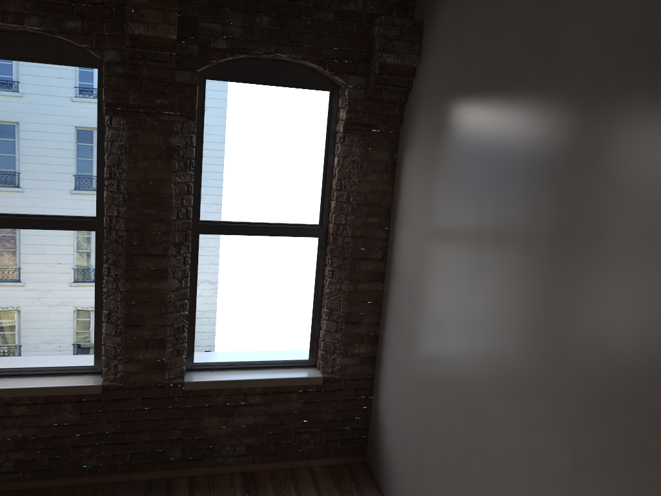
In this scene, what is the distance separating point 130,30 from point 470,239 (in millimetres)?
2139

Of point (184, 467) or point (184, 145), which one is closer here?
point (184, 145)

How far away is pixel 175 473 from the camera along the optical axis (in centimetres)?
390

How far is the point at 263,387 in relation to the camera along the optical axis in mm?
3955

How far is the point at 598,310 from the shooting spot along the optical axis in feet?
6.55

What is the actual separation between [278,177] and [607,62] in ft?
7.65

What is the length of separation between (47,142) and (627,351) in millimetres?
3288

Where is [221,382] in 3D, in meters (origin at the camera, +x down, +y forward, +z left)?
(1.08, 3.87, 0.74)

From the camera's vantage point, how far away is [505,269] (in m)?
2.57

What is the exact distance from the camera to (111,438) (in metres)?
3.76

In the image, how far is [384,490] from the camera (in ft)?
12.8

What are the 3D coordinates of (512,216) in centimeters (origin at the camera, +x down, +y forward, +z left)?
(-2, 253, -80)

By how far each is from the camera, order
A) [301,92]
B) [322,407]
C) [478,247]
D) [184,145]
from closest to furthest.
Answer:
[478,247], [184,145], [301,92], [322,407]

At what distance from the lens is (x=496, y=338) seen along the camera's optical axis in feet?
8.60

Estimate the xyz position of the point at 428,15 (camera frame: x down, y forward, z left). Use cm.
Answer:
(-125, 347, -59)

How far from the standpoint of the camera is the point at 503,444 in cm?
253

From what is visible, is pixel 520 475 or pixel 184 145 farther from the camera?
pixel 184 145

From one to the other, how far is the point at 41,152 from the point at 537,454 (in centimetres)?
317

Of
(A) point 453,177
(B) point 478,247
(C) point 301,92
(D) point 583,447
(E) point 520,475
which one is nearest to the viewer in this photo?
(D) point 583,447

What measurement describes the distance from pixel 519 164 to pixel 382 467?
2474mm

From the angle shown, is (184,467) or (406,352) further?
(184,467)

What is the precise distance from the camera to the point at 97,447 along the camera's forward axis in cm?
375

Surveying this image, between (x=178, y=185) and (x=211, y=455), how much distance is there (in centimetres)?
189
